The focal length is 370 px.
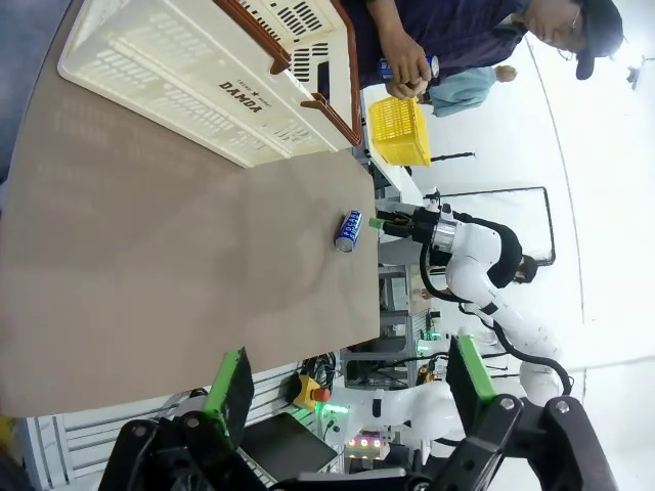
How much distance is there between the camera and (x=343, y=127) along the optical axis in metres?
0.478

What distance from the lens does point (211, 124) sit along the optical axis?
450 mm

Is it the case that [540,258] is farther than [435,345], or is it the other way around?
[540,258]

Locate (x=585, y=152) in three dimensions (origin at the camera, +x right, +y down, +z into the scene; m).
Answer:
(3.436, -1.331, 4.008)

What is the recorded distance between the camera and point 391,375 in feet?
9.961

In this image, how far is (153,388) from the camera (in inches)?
15.41

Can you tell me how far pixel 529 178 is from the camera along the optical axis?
434.2 centimetres

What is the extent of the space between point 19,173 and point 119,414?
0.389 m

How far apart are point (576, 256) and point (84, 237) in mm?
4952

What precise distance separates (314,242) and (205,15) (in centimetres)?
63.7

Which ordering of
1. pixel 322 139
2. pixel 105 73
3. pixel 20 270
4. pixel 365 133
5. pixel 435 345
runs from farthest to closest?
pixel 435 345 > pixel 365 133 > pixel 322 139 > pixel 105 73 > pixel 20 270

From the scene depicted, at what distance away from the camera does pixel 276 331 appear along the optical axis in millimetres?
671

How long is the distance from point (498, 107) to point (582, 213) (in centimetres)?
188.0

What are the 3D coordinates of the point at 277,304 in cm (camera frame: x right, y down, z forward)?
(-9.7, 9.8, 68.4)

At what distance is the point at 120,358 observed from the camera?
1.165 feet

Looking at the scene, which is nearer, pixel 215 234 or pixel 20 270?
pixel 20 270

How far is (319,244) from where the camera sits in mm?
881
